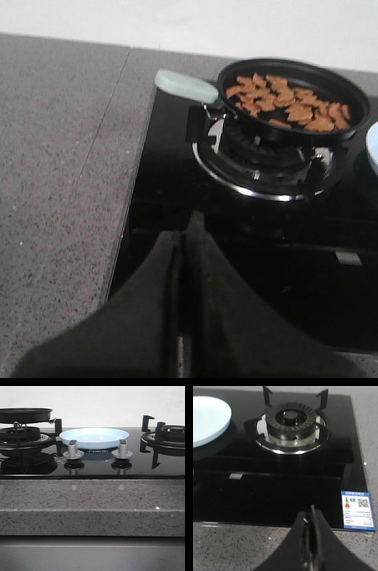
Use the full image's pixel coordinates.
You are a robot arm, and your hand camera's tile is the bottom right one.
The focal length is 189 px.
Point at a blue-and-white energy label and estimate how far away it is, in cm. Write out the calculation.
Pixel: (357, 510)
Endpoints: (342, 512), (372, 510)
Size in the image = sqrt((372 - 342)^2 + (512 - 510)^2) = 30 px
Actual size ≈ 4.6 cm
Distance from the camera = focal length * actual size / size in the image = 189 * 4.6 / 30 = 29.0 cm
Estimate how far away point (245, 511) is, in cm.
29.5
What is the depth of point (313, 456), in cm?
37.3
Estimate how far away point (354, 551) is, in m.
0.27
